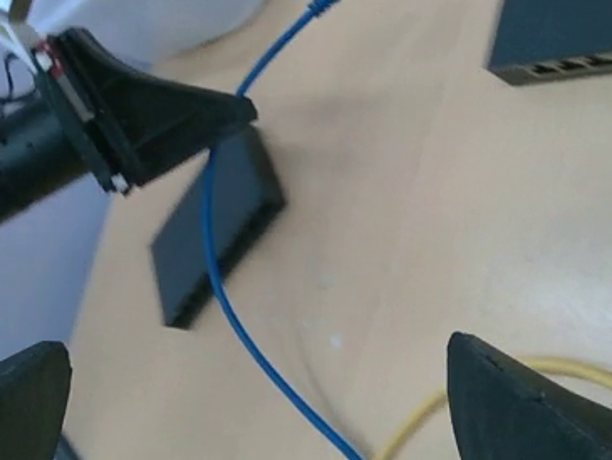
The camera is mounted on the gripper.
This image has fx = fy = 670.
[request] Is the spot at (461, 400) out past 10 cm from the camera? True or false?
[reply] true
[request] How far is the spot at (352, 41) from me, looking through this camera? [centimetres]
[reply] 48.8
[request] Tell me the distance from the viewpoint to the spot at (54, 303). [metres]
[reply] 0.847
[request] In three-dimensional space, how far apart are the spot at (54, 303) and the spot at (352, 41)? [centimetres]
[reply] 55.9
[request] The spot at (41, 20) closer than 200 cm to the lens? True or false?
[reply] true
